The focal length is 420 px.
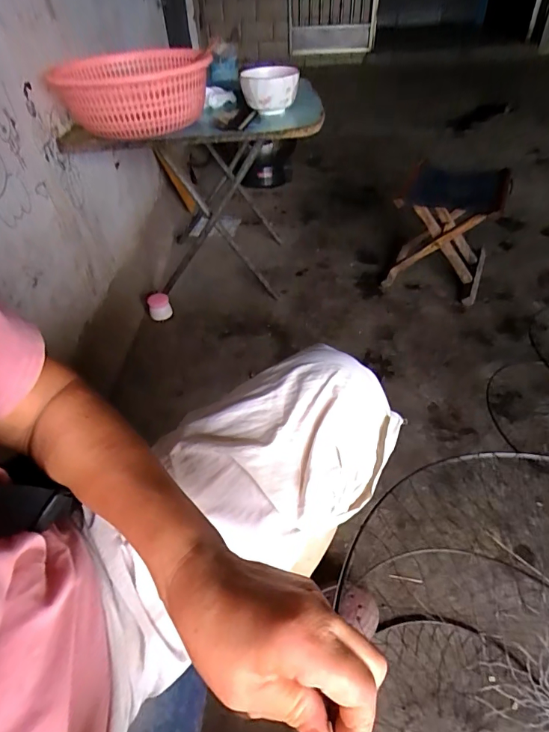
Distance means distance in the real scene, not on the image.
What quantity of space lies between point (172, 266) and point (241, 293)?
340 millimetres

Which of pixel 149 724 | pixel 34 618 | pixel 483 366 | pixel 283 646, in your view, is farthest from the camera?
pixel 483 366

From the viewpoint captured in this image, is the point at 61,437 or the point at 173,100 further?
the point at 173,100

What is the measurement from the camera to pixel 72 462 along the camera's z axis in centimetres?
31.4

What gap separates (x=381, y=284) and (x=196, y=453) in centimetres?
100.2

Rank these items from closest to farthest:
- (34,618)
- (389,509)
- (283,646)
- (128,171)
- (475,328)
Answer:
(283,646) < (34,618) < (389,509) < (475,328) < (128,171)

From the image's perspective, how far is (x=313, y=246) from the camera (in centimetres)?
145.0

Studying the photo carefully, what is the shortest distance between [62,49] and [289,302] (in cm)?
76.3

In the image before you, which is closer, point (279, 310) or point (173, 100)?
point (173, 100)

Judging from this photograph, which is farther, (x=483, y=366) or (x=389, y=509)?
(x=483, y=366)

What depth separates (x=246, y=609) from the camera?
220 millimetres

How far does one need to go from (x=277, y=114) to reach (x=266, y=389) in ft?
2.56

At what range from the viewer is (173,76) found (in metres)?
0.78

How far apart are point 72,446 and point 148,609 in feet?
0.58

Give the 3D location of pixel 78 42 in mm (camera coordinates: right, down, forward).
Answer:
(-478, -790, 1027)

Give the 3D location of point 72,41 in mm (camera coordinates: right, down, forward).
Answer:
(-488, -782, 1014)

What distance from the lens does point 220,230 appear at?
116.9cm

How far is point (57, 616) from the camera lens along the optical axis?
286 millimetres

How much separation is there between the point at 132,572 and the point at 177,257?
1.27 meters

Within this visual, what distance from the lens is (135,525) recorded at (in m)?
0.27

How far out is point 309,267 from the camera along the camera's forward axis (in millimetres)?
1340

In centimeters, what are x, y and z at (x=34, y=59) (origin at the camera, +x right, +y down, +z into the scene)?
(-47.4, -60.6, 83.2)

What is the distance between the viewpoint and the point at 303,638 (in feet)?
0.68
